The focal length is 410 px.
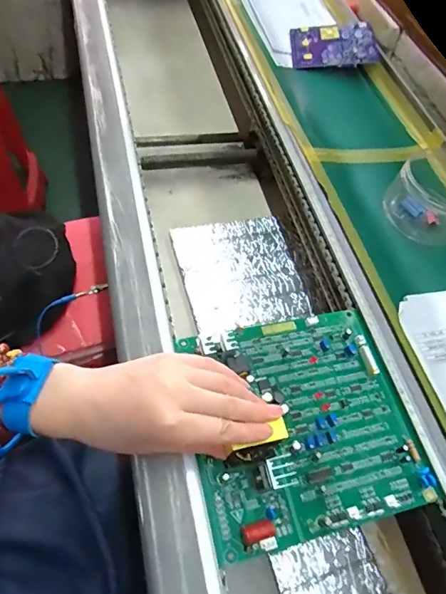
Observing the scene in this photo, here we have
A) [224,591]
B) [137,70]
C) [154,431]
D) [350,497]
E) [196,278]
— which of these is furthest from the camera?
[137,70]

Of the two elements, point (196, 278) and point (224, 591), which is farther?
point (196, 278)

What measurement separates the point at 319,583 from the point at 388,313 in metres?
0.26

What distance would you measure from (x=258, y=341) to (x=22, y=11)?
1769 mm

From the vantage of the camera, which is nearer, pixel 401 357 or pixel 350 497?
pixel 350 497

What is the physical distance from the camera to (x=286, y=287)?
0.54 meters

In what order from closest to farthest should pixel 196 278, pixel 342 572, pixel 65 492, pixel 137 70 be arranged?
pixel 342 572, pixel 65 492, pixel 196 278, pixel 137 70

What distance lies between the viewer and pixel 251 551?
11.86 inches

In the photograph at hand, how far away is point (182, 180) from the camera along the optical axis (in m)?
0.63

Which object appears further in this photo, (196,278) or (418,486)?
(196,278)

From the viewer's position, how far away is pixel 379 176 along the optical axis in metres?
0.52

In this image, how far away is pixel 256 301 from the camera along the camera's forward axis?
20.62 inches

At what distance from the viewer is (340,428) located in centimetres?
35.6

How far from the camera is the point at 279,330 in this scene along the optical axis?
15.64 inches

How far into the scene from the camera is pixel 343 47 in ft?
2.06

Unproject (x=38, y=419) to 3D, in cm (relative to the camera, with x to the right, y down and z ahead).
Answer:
(-12.0, 7.9, 26.9)

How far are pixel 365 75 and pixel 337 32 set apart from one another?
0.10m

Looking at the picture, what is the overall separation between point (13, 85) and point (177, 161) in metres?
1.50

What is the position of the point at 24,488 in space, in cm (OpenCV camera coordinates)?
(-21.7, 21.0, 45.2)

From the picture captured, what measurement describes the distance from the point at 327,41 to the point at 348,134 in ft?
0.52

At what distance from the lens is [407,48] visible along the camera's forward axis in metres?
0.66

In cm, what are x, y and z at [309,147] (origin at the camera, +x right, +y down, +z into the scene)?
(10.8, -18.6, 51.5)

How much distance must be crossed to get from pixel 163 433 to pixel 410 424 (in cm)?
22.9
